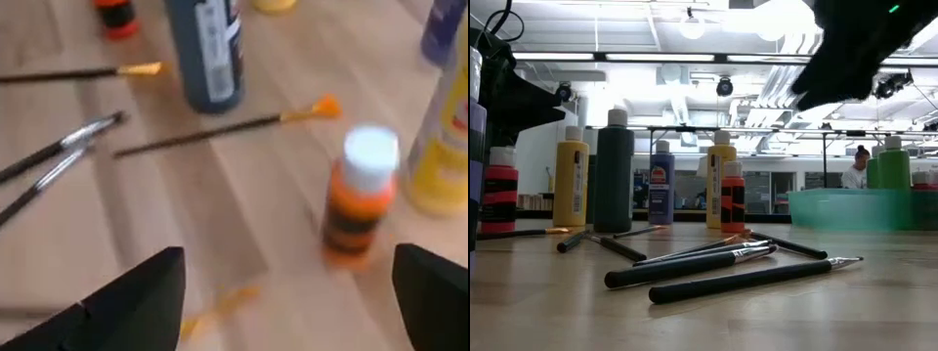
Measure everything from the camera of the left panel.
The width of the orange bottle at [359, 198] is 32 mm.
